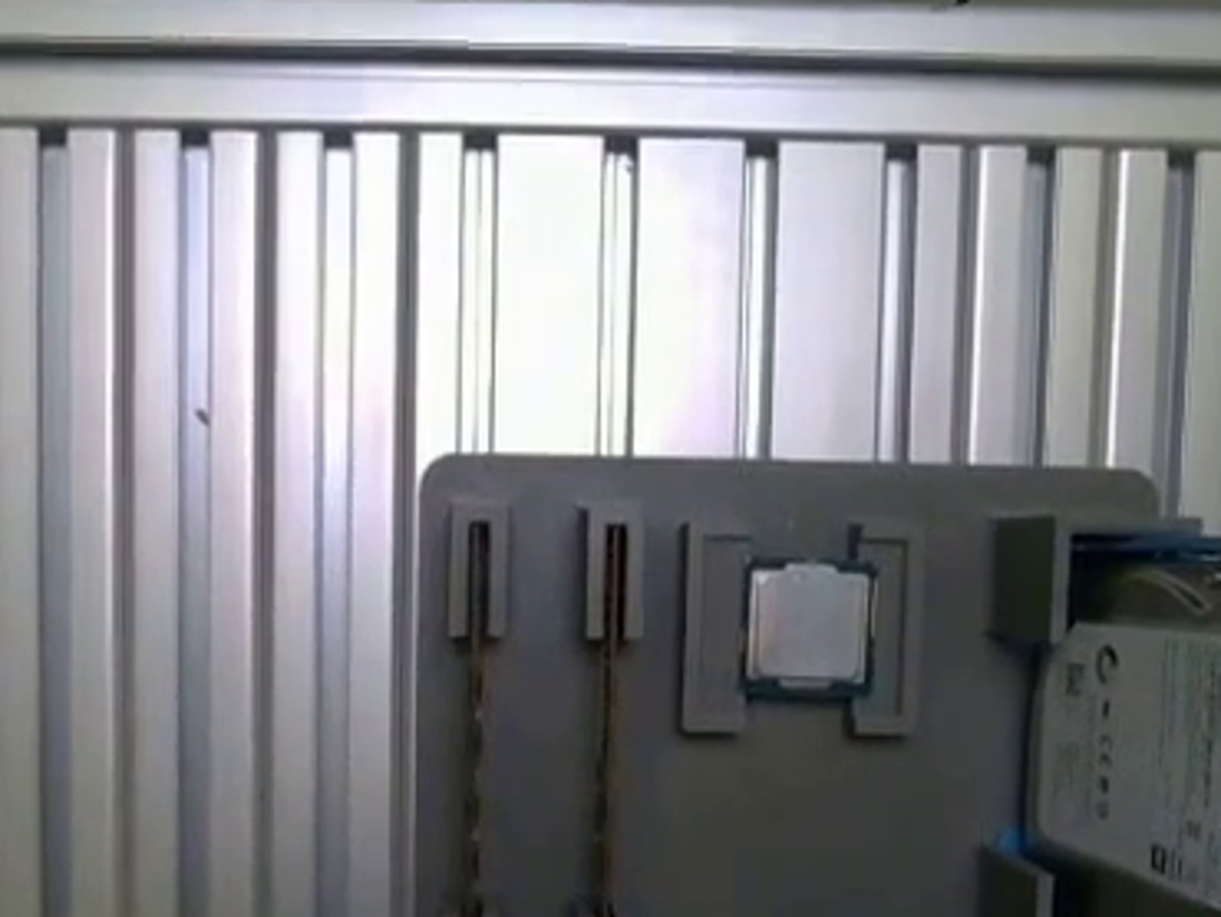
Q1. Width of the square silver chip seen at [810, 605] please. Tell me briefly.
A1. Around 33 millimeters across.

